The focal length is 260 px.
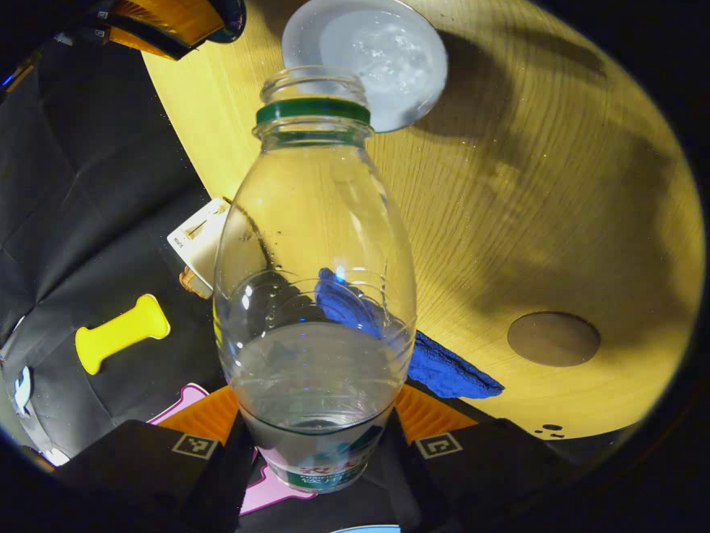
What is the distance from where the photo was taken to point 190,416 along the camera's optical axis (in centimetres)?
7.4

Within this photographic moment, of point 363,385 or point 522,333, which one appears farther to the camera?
point 522,333

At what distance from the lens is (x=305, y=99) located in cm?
6.4

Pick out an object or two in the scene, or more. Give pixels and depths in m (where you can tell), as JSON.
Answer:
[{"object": "table", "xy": [520, 208], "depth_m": 0.134}, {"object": "cup", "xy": [370, 53]}, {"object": "coaster", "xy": [553, 339]}]

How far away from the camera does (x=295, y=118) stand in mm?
66

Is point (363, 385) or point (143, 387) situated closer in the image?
point (363, 385)

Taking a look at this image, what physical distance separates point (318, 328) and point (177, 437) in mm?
71

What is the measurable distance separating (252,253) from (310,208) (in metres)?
0.022

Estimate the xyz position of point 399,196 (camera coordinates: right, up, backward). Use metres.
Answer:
(0.038, 0.064, -0.203)

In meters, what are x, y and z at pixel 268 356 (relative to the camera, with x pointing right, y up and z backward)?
(-0.025, -0.032, -0.072)

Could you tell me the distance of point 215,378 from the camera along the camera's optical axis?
0.453m

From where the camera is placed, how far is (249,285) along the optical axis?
0.070m

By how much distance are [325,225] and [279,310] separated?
3.0 centimetres

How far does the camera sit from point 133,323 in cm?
40.6

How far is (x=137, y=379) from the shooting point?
0.370 metres

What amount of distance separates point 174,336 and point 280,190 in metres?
0.563

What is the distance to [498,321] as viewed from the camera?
0.734ft

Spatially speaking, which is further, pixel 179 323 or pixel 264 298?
pixel 179 323
